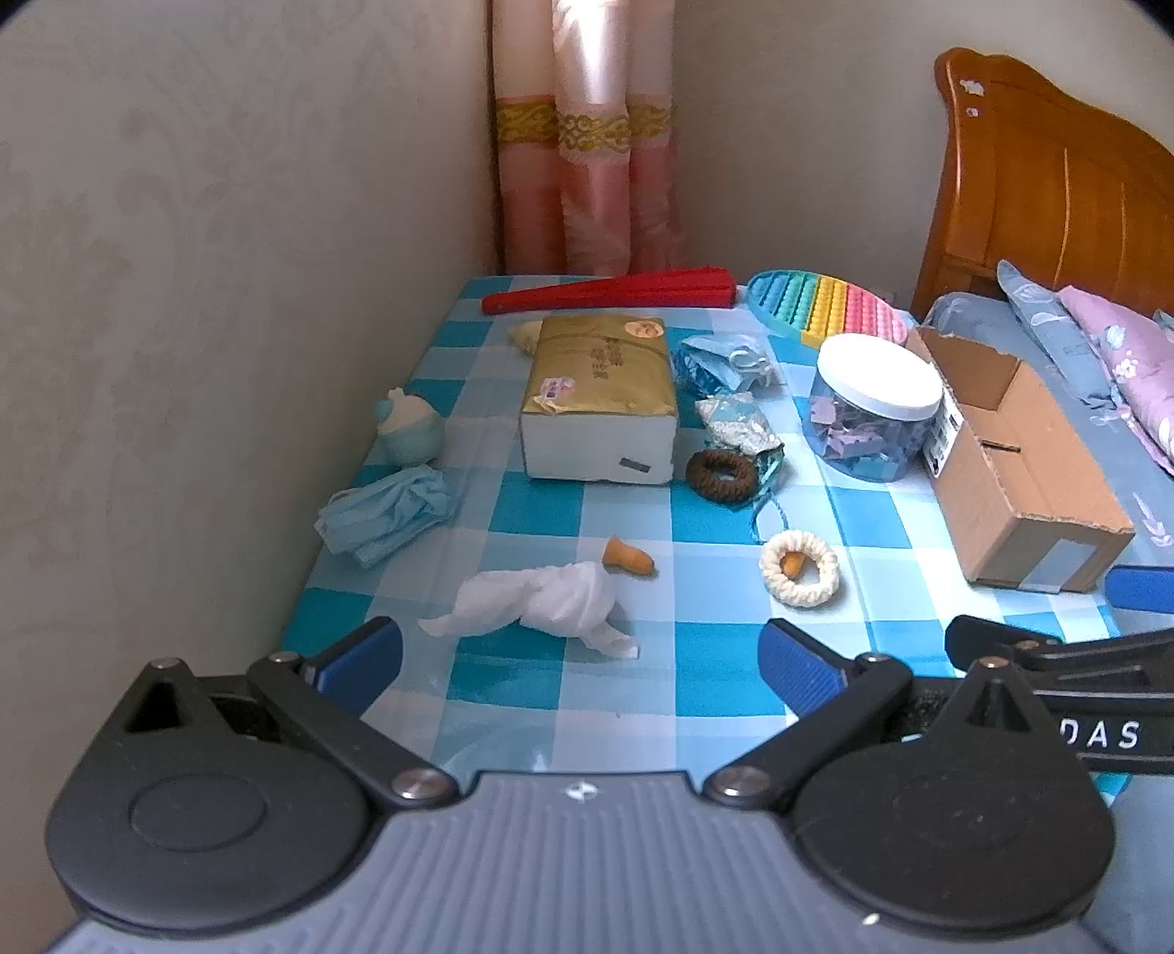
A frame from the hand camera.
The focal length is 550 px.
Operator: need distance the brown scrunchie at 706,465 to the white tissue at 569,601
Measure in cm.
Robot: around 15.3 cm
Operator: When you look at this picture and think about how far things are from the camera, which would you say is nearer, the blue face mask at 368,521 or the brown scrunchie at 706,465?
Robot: the blue face mask
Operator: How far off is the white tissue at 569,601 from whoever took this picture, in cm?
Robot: around 25.7 cm
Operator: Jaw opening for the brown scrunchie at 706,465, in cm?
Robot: around 4.8 cm
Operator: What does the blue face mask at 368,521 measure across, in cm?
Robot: around 4.1 cm
